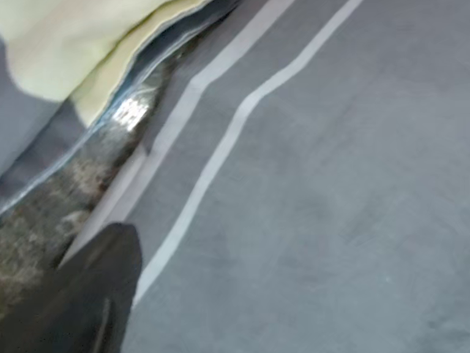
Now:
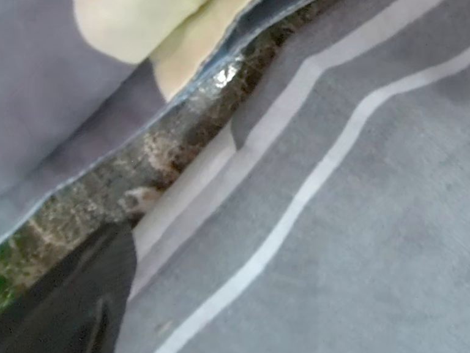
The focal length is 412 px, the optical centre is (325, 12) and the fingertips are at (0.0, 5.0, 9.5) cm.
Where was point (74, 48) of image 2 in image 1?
[10, 95]
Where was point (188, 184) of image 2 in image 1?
[112, 193]
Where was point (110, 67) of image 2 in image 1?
[39, 106]
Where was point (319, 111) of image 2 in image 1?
[207, 116]
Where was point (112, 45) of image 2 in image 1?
[40, 88]
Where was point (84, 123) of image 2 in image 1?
[21, 155]
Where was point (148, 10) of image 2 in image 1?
[66, 58]
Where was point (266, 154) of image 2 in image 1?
[168, 153]
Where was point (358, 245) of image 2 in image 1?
[257, 219]
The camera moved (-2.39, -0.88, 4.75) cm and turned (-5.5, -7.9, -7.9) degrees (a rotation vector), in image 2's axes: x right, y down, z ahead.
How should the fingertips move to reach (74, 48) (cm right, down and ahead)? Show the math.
In image 1: (10, 95)
Lens distortion: small, but non-square pixels can throw off triangulation
Depth by eye ≈ 9.4 cm
Right of the camera = (x − centre x) × depth / focal length = (74 − 325) × 9.4 / 412 = -5.7 cm
Down from the camera = (y − centre y) × depth / focal length = (48 − 12) × 9.4 / 412 = 0.8 cm
Offset = (right, down, depth) − fingertips = (-5.7, 0.8, 9.4) − (0.0, 5.0, 9.5) = (-5.7, -4.2, -0.1) cm
If I closed now, would that point be between the fingertips? no
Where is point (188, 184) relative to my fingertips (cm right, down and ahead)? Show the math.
In image 1: (112, 193)
Lens distortion: small
With the camera's turn undone = (112, 193) rotated by (5.5, 7.9, 7.9) degrees = (167, 114)
Shift in y = 114 − 184 = -70 px
Pixels from centre = 114 − 12 = 102 px
Depth = (focal length × move down − pixels from centre × move ahead) / shift = (412 × (-0.88) − 102 × 4.75) / (-70) = (-362.56 − 484.5) / (-70) = -847.06 / (-70) = 12.1 cm
Right of the camera ≈ -4.0 cm
Down from the camera ≈ 4.7 cm
Offset = (right, down, depth) − fingertips = (-4.0, 4.7, 12.1) − (0.0, 5.0, 9.5) = (-4.0, -0.3, 2.6) cm
If I closed now, would that point be between the fingertips? no
